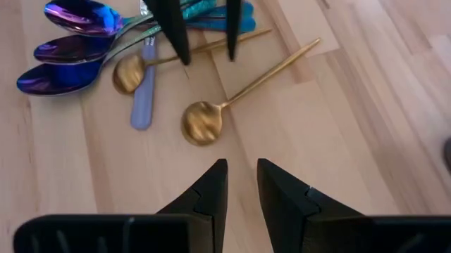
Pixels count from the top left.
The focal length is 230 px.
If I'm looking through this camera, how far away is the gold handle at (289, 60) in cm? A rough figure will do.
Roughly 24 centimetres
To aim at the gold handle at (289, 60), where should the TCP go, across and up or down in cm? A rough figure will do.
Right: 6 centimetres, up: 4 centimetres
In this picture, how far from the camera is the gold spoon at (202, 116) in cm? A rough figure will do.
Roughly 21 centimetres
